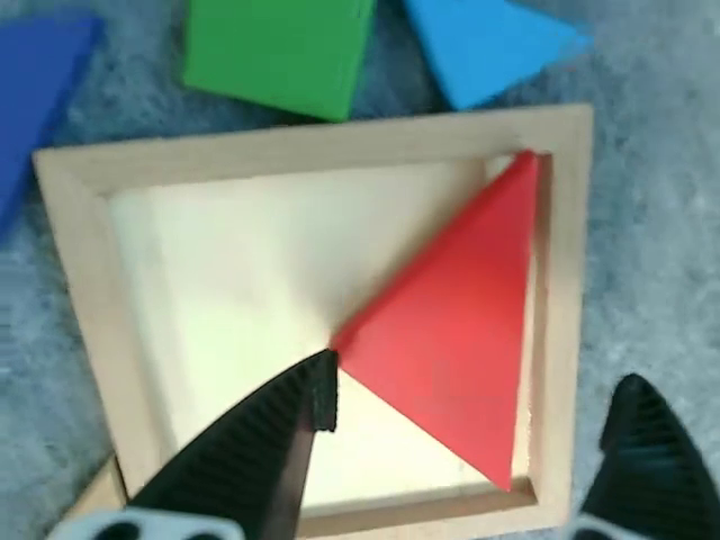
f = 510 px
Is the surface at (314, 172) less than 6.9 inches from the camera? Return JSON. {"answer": true}
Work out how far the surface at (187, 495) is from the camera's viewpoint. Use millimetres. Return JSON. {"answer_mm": 79}
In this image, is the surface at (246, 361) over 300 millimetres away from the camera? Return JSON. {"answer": false}
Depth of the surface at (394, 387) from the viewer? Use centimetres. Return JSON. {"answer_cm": 13.0}
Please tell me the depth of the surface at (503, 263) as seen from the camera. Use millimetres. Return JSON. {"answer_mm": 123}
